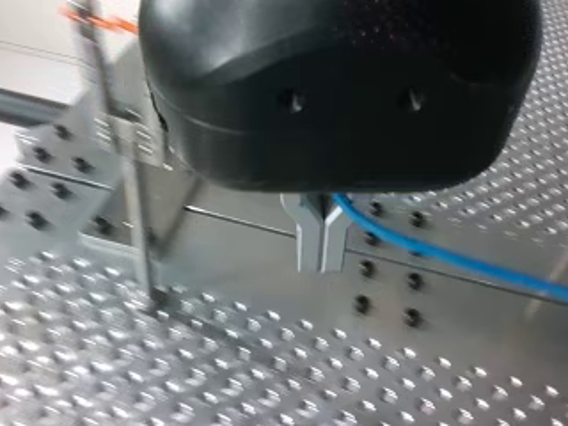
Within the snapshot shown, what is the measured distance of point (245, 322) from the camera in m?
0.311

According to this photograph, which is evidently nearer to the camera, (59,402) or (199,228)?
(59,402)

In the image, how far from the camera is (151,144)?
231 mm

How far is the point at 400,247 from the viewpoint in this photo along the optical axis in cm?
37.1

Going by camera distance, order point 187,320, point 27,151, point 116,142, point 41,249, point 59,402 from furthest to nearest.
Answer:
point 27,151, point 41,249, point 187,320, point 59,402, point 116,142

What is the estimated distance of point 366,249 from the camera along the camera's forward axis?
0.365 m

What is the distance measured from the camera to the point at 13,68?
1744 mm

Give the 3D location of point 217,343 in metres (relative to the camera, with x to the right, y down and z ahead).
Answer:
(-0.037, 0.073, 0.298)

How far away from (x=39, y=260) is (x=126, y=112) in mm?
146

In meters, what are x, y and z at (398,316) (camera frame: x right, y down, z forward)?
(0.069, 0.063, 0.327)

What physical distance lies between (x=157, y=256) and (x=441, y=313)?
0.180 meters

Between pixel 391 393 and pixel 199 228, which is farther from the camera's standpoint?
pixel 199 228

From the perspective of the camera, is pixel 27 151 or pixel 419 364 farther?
pixel 27 151

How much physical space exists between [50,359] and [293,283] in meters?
0.143

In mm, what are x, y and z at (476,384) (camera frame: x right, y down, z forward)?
(107, 95, 299)

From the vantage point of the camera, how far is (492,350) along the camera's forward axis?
317mm

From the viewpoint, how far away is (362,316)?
12.75 inches

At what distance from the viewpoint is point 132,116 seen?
8.95 inches

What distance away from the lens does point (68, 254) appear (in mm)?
331

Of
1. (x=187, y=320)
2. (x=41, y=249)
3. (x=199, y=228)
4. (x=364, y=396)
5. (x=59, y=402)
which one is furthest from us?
(x=199, y=228)

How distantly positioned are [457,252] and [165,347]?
20.6cm

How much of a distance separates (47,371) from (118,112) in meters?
0.142

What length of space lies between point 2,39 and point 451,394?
1.938 m
